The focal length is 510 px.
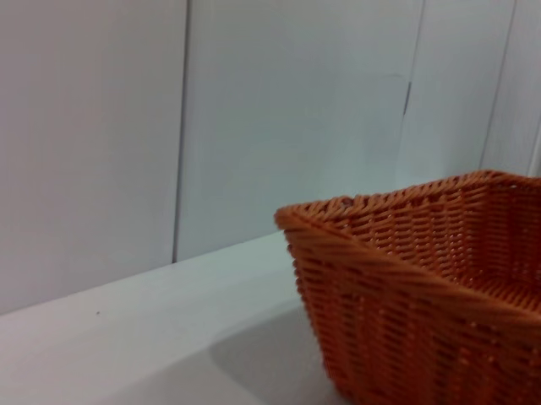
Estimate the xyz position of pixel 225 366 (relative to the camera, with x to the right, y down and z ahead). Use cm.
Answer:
(-2.7, 11.0, 35.1)

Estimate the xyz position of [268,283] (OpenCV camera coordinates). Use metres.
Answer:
(0.003, 0.074, 0.477)

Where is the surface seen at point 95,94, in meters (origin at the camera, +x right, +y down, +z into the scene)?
(-0.121, -0.079, 0.372)

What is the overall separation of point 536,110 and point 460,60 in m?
0.268

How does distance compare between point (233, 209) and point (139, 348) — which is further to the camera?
point (233, 209)

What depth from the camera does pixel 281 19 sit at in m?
0.476

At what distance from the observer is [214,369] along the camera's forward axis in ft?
1.135

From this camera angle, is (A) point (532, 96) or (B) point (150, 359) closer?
(B) point (150, 359)

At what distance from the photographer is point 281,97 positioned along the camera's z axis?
50.9cm

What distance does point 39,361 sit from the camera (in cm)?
33.4

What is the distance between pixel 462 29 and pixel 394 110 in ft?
0.574

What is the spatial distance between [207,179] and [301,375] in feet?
0.663

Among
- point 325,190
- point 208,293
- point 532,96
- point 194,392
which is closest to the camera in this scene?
point 194,392

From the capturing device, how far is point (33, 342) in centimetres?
35.2

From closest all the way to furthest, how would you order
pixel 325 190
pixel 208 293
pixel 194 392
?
pixel 194 392 < pixel 208 293 < pixel 325 190

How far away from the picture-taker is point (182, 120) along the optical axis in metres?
0.433

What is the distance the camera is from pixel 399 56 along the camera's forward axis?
0.633m

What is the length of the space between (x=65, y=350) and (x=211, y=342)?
99mm

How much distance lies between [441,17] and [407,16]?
0.084 metres

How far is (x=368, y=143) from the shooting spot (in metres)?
0.646

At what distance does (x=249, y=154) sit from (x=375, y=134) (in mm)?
218

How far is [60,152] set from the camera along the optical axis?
14.40 inches

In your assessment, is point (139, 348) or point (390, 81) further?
point (390, 81)
